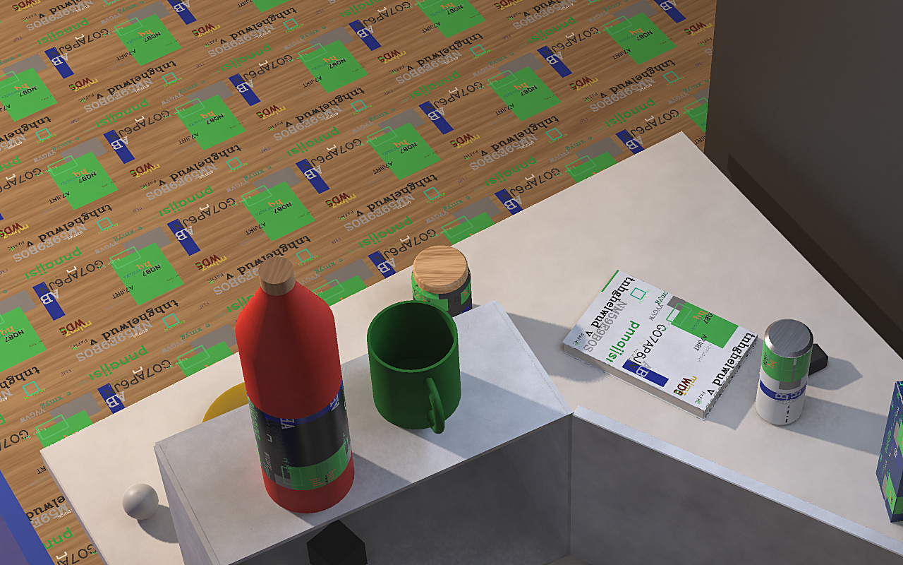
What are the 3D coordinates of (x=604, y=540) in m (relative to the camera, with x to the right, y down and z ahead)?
(0.161, 0.271, 2.173)

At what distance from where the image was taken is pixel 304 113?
3.639 metres

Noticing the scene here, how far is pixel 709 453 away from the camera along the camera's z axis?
2.311m

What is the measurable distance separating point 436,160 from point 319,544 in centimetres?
144.9

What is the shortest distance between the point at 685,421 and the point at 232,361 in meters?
0.531

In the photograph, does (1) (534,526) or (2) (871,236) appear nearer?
(1) (534,526)

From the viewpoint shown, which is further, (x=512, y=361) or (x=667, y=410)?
(x=667, y=410)

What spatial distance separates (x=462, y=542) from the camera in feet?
7.361

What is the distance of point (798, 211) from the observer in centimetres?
254.9

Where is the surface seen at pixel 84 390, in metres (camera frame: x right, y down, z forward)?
(-0.582, 0.172, 3.272)

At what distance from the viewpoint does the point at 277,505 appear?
6.482 ft

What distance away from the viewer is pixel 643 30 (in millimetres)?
3739

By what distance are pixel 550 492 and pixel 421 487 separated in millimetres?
168

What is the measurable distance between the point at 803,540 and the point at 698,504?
0.363ft

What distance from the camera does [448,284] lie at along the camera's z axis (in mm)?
2348

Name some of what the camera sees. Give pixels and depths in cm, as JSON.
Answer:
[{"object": "block", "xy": [336, 546], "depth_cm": 219.4}, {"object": "ball", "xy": [140, 501], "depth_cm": 225.6}]

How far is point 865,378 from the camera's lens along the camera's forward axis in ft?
7.769

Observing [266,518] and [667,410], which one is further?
[667,410]
